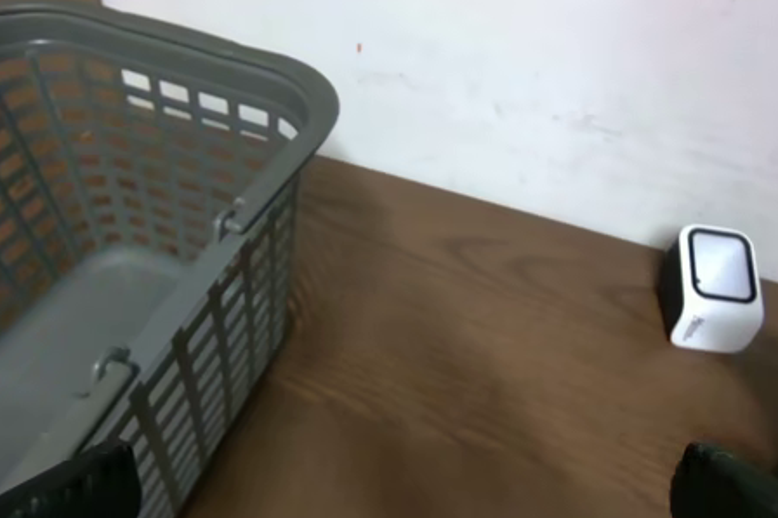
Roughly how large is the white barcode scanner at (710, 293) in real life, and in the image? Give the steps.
Real size ≈ 13.7 cm
Opposite edges: (710, 226), (710, 350)
Apparent size = 350 − 226 = 124 px
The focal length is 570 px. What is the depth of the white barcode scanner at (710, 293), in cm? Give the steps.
Depth = focal length × real size ÷ apparent size = 570 × 13.7 ÷ 124 = 63.0 cm
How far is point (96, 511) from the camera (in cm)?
8.5
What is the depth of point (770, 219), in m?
0.66
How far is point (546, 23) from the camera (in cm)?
58.1
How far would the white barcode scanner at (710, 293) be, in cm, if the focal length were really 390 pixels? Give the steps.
Depth = focal length × real size ÷ apparent size = 390 × 13.7 ÷ 124 = 43.1 cm
